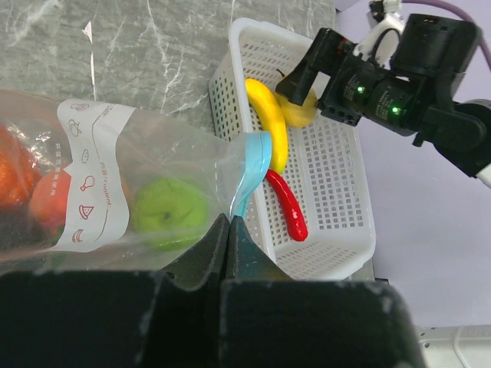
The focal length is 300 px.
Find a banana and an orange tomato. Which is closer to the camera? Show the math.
Banana: pixel (261, 97), depth ~ 46.3 cm
Orange tomato: pixel (19, 172), depth ~ 23.6 cm
Comparison: 23.6 < 46.3
Answer: orange tomato
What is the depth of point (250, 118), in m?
0.338
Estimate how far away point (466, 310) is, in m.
0.629
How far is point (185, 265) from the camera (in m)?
0.084
